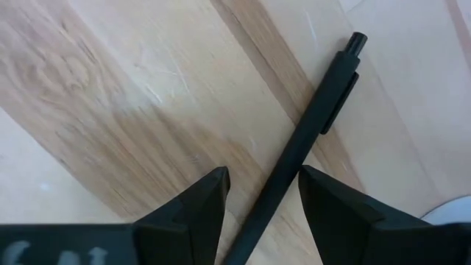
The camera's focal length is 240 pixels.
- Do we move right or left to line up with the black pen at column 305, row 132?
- From what I can see, right.
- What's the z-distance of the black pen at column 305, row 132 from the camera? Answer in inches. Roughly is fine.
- 4in or so.
